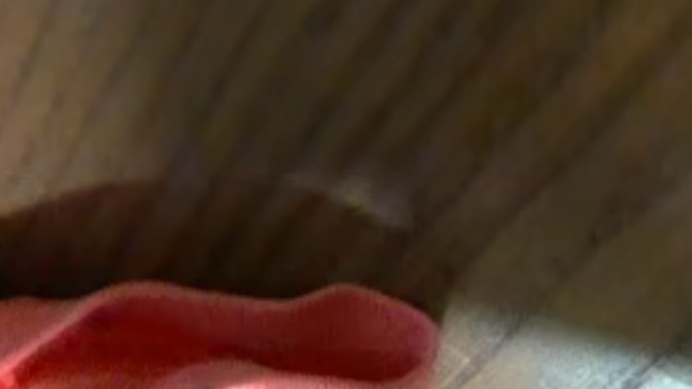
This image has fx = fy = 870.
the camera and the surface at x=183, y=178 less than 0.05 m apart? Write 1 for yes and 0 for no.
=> 0
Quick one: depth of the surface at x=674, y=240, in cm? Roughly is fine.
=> Roughly 9 cm from the viewpoint.
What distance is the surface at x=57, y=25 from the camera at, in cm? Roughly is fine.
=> 10 cm or so.
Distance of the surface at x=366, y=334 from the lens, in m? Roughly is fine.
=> Maybe 0.10 m.
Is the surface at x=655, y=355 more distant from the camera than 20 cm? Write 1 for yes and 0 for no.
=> 0
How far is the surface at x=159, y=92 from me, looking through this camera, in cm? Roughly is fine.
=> 10 cm, roughly.
